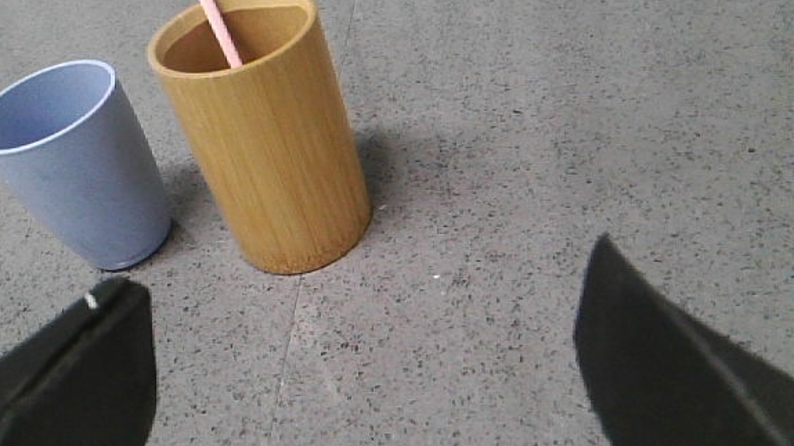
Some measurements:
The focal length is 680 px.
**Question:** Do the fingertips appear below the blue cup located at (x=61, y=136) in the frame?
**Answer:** Yes.

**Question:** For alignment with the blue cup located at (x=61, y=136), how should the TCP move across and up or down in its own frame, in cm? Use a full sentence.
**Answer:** The gripper should go 14.3 centimetres to the left and 4.6 centimetres down.

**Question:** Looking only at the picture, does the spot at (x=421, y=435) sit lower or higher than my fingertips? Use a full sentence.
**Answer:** The spot at (x=421, y=435) is lower in the picture.

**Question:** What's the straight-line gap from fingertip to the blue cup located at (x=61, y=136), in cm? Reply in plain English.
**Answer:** Straight-line range from the fingertips to the blue cup located at (x=61, y=136): 25.9 centimetres.

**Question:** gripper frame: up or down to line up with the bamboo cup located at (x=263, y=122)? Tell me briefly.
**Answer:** You'd move down.

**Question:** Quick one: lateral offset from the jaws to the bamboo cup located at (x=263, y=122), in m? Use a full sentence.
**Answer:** The left/right gap between the gripper fingers and the bamboo cup located at (x=263, y=122) measures 0.042 metres to the left.

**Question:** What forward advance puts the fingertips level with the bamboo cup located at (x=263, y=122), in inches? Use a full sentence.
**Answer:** In the pointing direction, the distance still to close between the jaws and the bamboo cup located at (x=263, y=122) is 7.5 inches.

